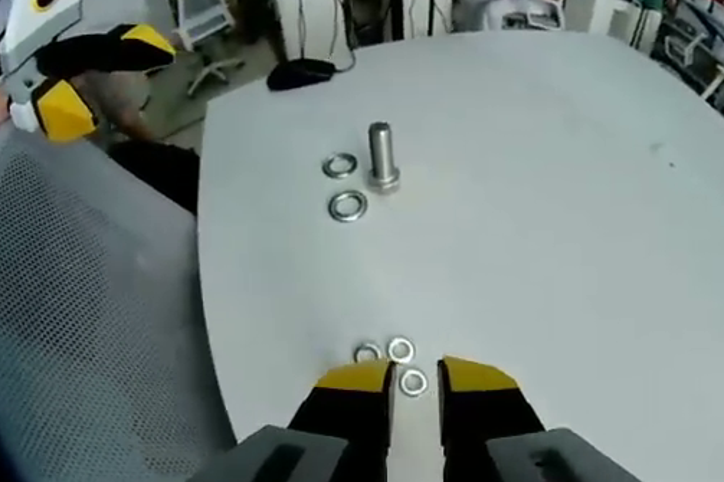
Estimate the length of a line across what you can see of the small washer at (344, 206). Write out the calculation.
Physical size ~ 3.4 cm
Endpoints: (328, 206), (366, 206)
Apparent size = 366 - 328 = 38 px
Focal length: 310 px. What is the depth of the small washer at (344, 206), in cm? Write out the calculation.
Distance from the camera = focal length * physical size / apparent size = 310 * 3.4 / 38 = 27.7 cm
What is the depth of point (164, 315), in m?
0.187
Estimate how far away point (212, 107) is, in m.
0.407
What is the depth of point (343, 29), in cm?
164.9
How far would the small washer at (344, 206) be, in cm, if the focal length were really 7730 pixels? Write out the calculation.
Distance from the camera = focal length * physical size / apparent size = 7730 * 3.4 / 38 = 691.6 cm
